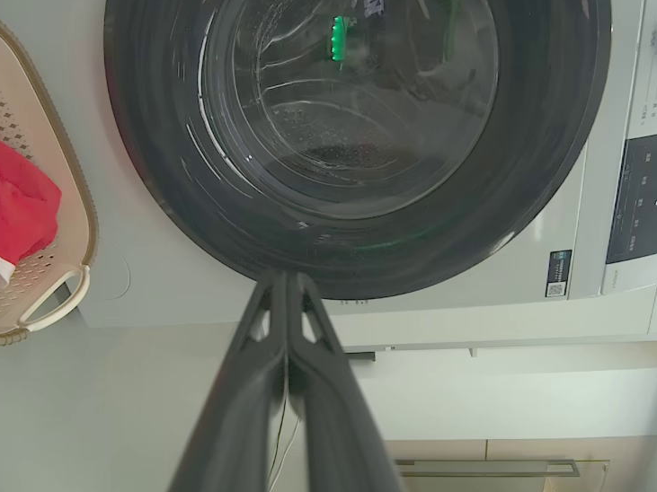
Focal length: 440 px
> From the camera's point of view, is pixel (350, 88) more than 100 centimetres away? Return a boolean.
False
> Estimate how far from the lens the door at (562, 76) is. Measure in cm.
42.0 centimetres
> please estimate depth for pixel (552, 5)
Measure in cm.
40.1 centimetres
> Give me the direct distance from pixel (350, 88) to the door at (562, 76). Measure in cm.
20.8 centimetres
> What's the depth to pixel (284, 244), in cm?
50.4 centimetres
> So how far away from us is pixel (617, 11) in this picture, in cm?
41.5 centimetres
